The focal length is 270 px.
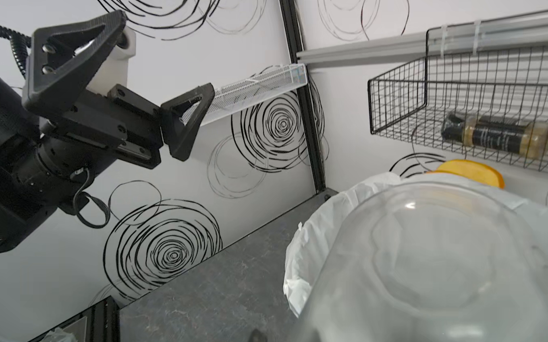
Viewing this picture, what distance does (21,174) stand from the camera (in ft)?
0.896

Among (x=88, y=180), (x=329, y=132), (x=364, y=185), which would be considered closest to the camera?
(x=88, y=180)

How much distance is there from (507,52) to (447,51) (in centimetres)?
8.2

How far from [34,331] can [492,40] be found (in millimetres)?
1115

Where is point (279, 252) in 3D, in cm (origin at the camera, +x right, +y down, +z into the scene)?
(1.5, 20.9, 72.9)

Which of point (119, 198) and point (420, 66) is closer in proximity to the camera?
point (420, 66)

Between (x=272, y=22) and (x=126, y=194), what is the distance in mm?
592

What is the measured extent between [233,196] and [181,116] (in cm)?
55.7

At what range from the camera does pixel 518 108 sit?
0.407 metres

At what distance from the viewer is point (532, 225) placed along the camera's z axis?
26.0 centimetres

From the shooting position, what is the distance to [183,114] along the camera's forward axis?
1.038ft

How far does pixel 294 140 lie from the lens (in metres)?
0.918

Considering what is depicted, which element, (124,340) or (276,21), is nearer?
(124,340)

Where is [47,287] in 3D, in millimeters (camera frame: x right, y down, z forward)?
(-557, 269, 670)

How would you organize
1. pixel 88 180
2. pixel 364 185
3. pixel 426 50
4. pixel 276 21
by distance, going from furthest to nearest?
pixel 276 21 > pixel 426 50 > pixel 364 185 > pixel 88 180

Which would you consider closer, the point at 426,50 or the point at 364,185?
the point at 364,185

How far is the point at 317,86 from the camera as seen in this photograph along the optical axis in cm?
84.8

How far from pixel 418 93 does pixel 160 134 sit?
462 mm

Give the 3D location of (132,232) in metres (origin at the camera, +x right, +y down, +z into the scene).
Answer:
(-0.381, 0.157, 0.736)

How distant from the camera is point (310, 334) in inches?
4.52

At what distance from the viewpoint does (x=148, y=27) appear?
2.130 ft

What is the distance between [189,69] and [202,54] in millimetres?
49

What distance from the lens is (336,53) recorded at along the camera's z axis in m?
0.690
